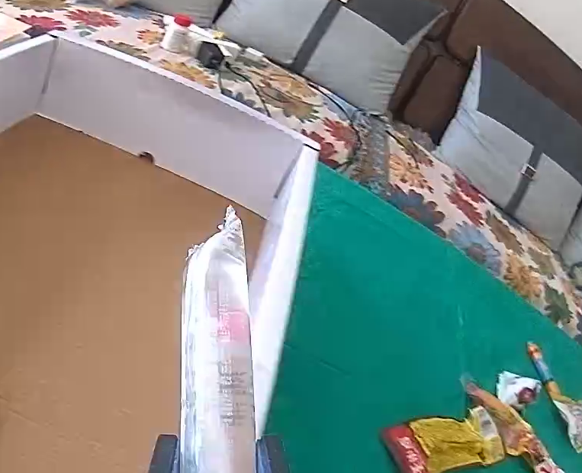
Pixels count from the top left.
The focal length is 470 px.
the depth at the surface at column 40, row 4?
About 98.8 centimeters.
Could you estimate how far the surface at column 49, row 107 is from the camera?
Approximately 46.6 centimeters.
At what distance from the camera does the surface at column 376, row 63 appear?
That's 131.5 centimeters.
How far apart, point to point, are the surface at column 49, row 107 and the surface at column 213, row 149?
Approximately 19.5 centimeters.
From where this photo was taken, how far away is the surface at column 254, row 60?
The depth is 123.6 centimeters.
Depth estimate for the surface at column 24, row 296, please.
Somewhere near 29.5 centimeters.
Tell me the distance from the camera to the surface at column 5, row 44.
It's roughly 67.7 centimeters from the lens.
